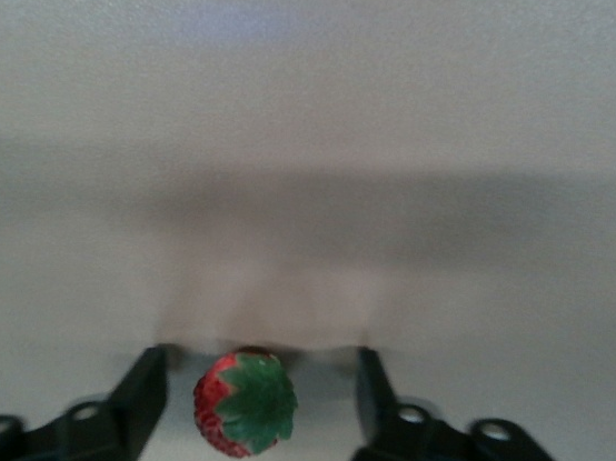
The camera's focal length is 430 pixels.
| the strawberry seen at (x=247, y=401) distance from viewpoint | 5 in |
